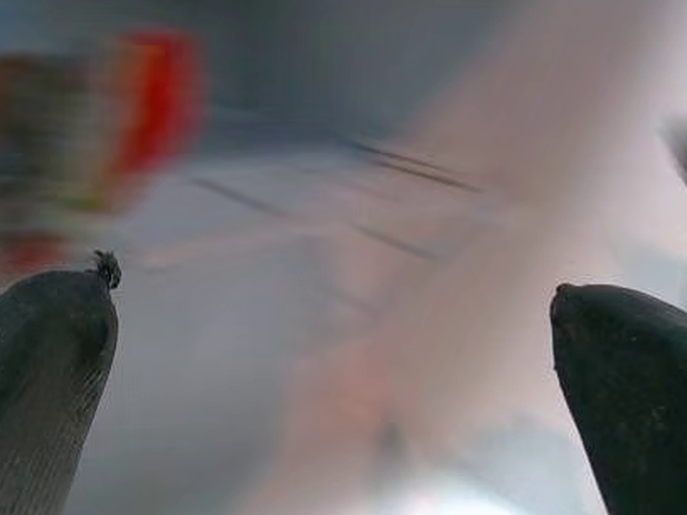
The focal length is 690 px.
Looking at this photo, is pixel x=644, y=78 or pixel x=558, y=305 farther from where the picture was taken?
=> It would be pixel x=644, y=78.
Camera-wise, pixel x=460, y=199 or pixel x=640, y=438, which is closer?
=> Pixel x=640, y=438, by the look of it.
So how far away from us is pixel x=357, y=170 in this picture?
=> It's about 393 mm away.
